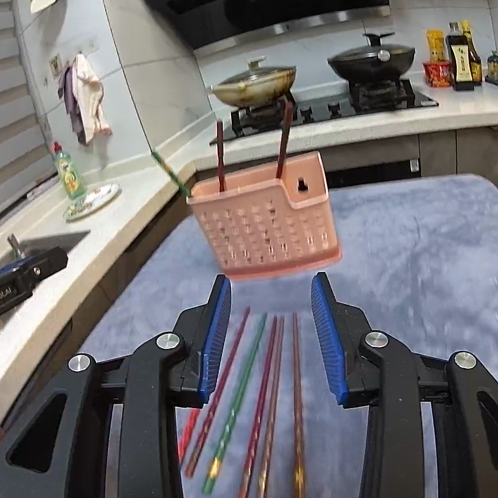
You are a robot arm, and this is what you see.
In reality, the basket at pixel (269,226) is 178 mm wide.
In the real scene, the dark brown chopstick at pixel (221,164) and the basket at pixel (269,226) are separated by 115 mm, point to point.
The dark brown chopstick at pixel (221,164) sits 429 mm from the camera.
The camera sees the dark red chopstick at pixel (253,434) at a depth of 227 mm.
